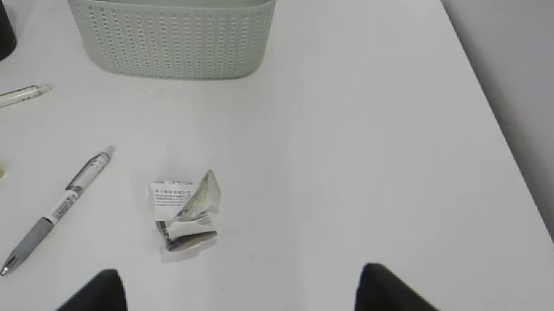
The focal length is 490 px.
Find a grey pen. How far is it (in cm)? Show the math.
Location: (89, 172)
Opposite edges: (2, 275), (111, 146)
Apparent size = √((111 - 2)² + (275 - 146)²) = 169 px
Real size ≈ 14.9 cm
Distance = focal length × real size / apparent size = 490 × 14.9 / 169 = 43.2 cm
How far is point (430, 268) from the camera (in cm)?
39.3
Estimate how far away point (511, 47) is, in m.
0.517
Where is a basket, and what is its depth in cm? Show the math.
Location: (186, 31)
Opposite edges: (79, 30), (268, 30)
Apparent size = 268 - 79 = 189 px
Real size ≈ 18.7 cm
Distance = focal length × real size / apparent size = 490 × 18.7 / 189 = 48.5 cm
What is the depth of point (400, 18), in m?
0.611
